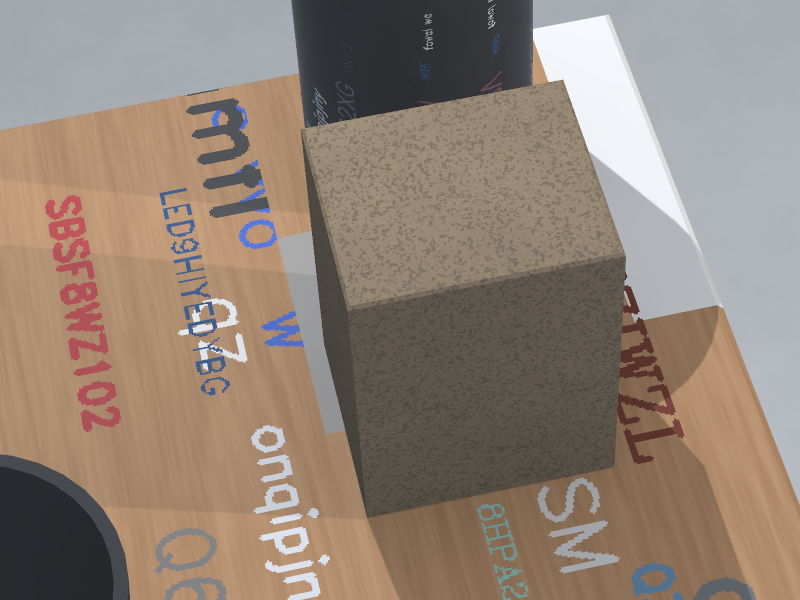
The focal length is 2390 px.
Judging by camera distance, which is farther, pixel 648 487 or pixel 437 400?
pixel 648 487

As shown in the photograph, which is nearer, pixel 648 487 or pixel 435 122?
pixel 435 122

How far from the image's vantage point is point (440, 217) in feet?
1.86

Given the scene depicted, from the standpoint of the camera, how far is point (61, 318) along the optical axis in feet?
2.19

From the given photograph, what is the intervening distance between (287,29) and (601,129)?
3.470ft

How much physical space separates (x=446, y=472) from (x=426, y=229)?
0.256 feet

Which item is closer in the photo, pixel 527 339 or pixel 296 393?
pixel 527 339

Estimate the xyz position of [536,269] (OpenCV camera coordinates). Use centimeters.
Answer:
(3.2, -0.7, 55.6)

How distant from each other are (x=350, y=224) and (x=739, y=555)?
0.14 metres

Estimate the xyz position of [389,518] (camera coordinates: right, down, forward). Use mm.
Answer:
(-3, 57, 622)

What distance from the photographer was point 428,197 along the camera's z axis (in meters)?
0.57

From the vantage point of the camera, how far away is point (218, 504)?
24.69 inches

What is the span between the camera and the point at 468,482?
0.62 metres

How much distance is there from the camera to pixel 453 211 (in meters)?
0.57

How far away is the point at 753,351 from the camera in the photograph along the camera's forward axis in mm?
1546

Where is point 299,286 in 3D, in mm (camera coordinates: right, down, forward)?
(-28, -4, 670)

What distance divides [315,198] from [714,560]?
0.455ft

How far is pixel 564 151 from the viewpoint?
57.8cm

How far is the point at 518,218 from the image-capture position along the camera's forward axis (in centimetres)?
56.6

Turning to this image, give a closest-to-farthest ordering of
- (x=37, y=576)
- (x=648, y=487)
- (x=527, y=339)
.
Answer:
(x=37, y=576), (x=527, y=339), (x=648, y=487)

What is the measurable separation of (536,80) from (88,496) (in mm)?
267

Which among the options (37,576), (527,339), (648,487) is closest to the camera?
(37,576)

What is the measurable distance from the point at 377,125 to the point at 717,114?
111.4 centimetres
